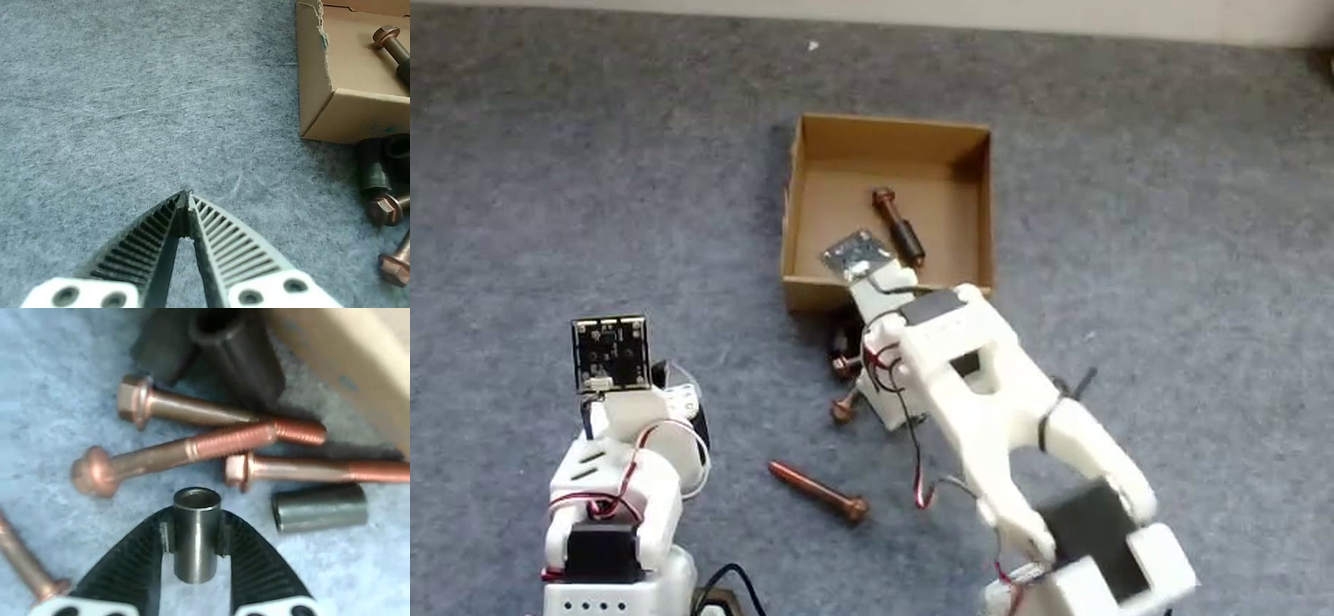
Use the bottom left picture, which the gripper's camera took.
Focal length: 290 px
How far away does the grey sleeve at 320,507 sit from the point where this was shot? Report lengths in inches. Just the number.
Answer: 4.6
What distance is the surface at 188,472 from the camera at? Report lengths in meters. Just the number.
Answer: 0.122
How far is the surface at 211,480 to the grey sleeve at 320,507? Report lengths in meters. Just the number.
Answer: 0.045
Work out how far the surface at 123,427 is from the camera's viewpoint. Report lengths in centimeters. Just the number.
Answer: 11.4
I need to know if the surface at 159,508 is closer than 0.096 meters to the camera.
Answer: No.
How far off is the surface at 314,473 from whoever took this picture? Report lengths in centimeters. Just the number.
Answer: 11.4
